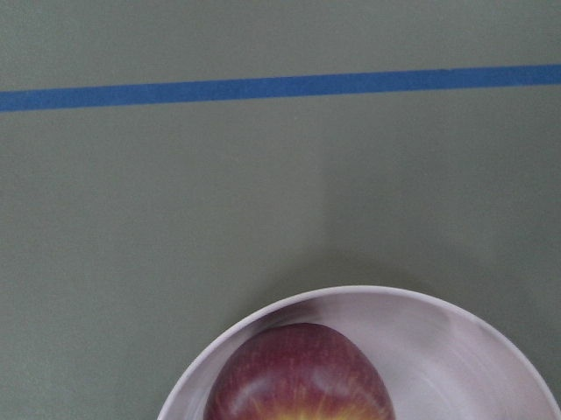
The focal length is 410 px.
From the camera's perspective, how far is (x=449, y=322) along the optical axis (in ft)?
0.620

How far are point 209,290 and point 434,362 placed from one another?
4.67 inches

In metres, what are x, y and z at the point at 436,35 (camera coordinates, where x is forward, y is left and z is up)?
(0.203, -0.078, 0.089)

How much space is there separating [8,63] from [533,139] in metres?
0.269

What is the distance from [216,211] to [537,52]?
0.181 m

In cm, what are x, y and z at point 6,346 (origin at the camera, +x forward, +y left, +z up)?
(21.4, 14.5, -7.2)

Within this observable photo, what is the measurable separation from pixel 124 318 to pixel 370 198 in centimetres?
14.2

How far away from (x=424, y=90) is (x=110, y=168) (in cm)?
16.4

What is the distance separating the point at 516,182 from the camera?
207 millimetres

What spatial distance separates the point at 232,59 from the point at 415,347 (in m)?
0.170

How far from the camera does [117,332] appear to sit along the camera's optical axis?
0.698 feet

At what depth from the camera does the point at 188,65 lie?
0.205 meters

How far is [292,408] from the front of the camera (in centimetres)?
14.1

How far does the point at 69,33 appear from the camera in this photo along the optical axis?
204 millimetres

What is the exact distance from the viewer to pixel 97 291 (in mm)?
212

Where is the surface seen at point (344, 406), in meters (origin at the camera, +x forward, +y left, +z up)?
(0.142, -0.022, -0.068)

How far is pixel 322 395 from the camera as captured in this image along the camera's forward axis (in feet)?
0.468

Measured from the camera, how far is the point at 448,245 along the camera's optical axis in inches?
8.23
